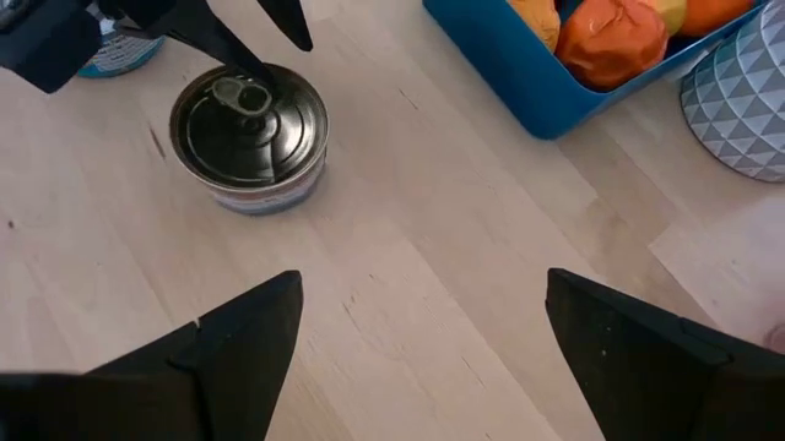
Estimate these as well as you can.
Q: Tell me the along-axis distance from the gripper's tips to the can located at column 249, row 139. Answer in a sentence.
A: In the pointing direction, the distance still to close between the jaws and the can located at column 249, row 139 is 124 mm.
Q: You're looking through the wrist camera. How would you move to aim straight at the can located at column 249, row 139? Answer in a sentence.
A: Before approaching the can located at column 249, row 139, the arm must first move 88 mm left and 21 mm up.
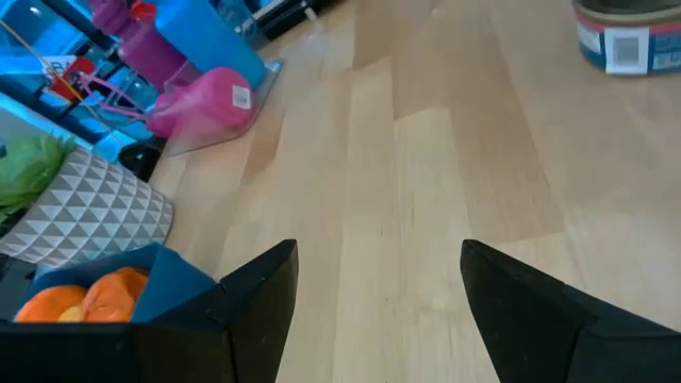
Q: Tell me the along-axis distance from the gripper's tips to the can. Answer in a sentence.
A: In the pointing direction, the distance still to close between the jaws and the can is 125 mm.
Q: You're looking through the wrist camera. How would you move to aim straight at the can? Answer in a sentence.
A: Before approaching the can, the arm must first move 156 mm right and 78 mm up.
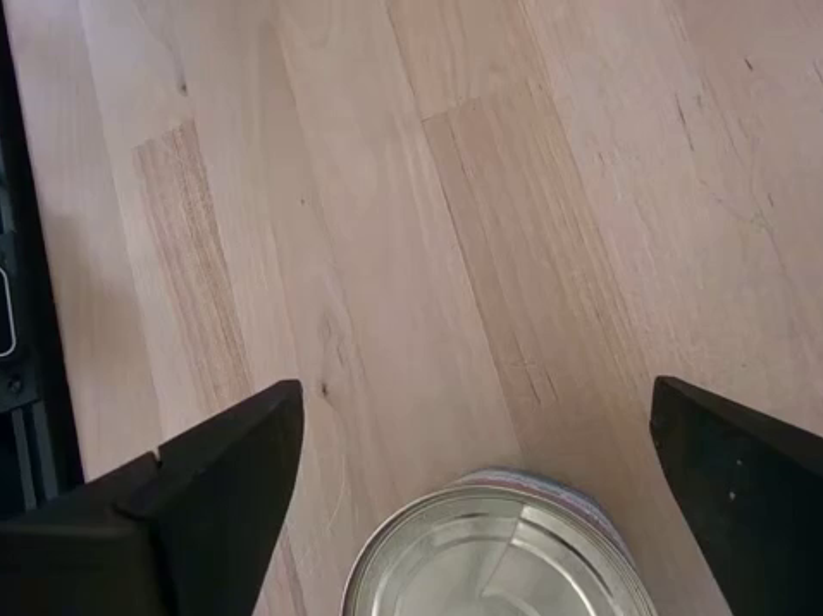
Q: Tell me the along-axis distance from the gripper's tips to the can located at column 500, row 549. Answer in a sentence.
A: In the pointing direction, the distance still to close between the jaws and the can located at column 500, row 549 is 19 mm.
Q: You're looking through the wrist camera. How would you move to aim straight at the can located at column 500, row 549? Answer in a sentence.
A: Before approaching the can located at column 500, row 549, the arm must first move 8 mm right and 55 mm down.
